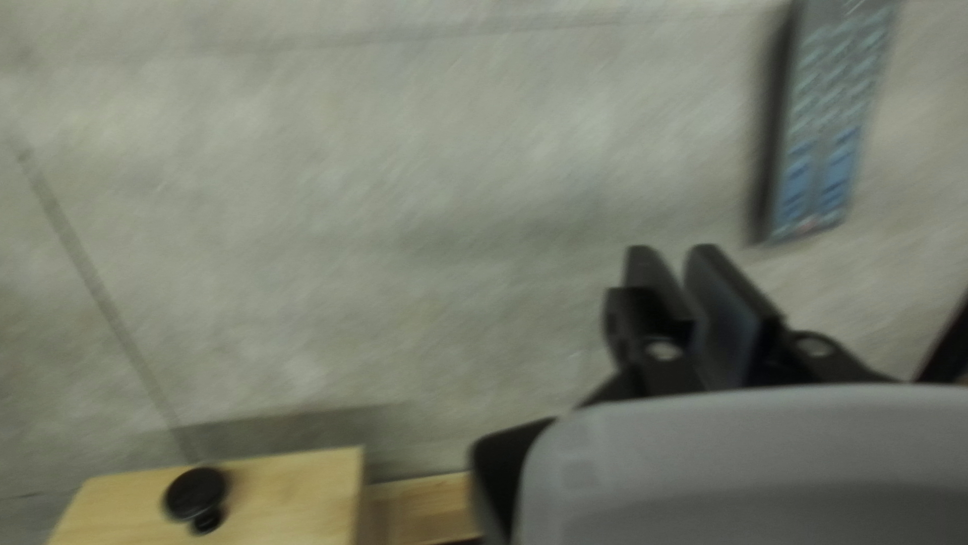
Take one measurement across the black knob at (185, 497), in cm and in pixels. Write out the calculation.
Real size ≈ 3.2 cm
Edges: (164, 494), (224, 504)
Size in pixels = √((224 - 164)² + (504 - 494)²) = 61 px
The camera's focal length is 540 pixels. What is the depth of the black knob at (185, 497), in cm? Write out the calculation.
Depth = focal length × real size / size in pixels = 540 × 3.2 / 61 = 28.3 cm
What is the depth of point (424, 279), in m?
0.358
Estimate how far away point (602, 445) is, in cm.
7.5
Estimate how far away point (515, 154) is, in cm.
31.0
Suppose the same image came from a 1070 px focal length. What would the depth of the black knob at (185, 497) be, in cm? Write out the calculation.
Depth = focal length × real size / size in pixels = 1070 × 3.2 / 61 = 56.1 cm
